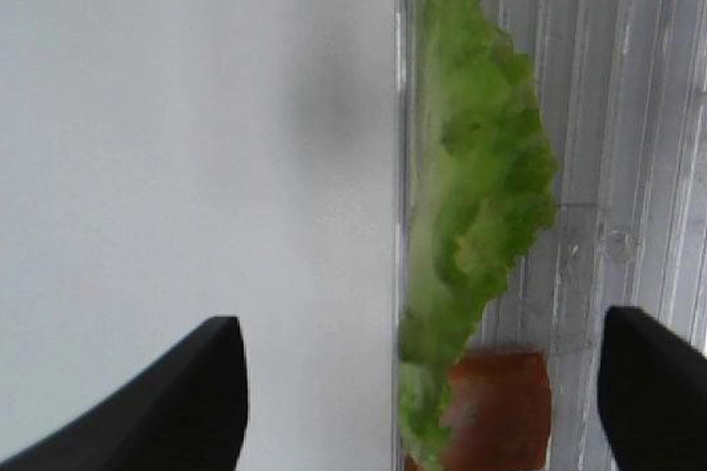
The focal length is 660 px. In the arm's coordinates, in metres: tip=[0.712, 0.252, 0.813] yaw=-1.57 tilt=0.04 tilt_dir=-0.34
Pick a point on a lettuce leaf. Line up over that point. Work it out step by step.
Lettuce leaf: at (474, 186)
Going straight down, the gripper lands at: (417, 357)
Gap right in the picture ~ 0.009 m
Gap up in the picture ~ 0.032 m
Picture right, in the arm's axes = (cos(yaw), sin(yaw)) = (cos(-1.57), sin(-1.57)) = (0.001, -1.000)
Picture up, in the arm's axes = (-sin(yaw), cos(yaw)) = (1.000, 0.001)
Move = gap right * picture right + gap up * picture up = 0.009 * (0.001, -1.000) + 0.032 * (1.000, 0.001) = (0.032, -0.009) m
Goal = tip + move = (0.712, 0.252) + (0.032, -0.009) = (0.744, 0.243) m
Length of the move = sqrt(0.032**2 + (-0.009)**2) = 0.033 m
Already lined up (within 0.02 m)? 0.033 >= 0.02, so no
